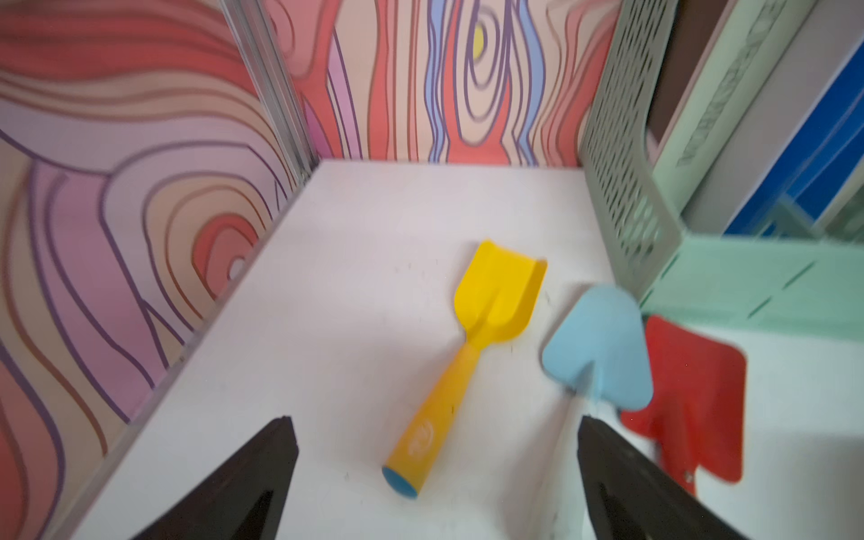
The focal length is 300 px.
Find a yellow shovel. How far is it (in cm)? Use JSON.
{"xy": [495, 299], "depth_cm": 27.3}
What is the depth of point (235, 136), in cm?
36.1
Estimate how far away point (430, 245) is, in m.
0.330
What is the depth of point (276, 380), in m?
0.243
